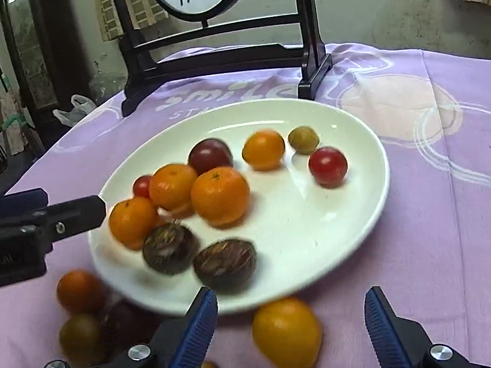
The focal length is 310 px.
gripper opening for the small red tomato @ x=327, y=162 = 0.03 m.
distance camera to the small red tomato @ x=327, y=162 = 0.24 m.
required jaw opening for the small yellow fruit @ x=286, y=331 = 0.04 m.
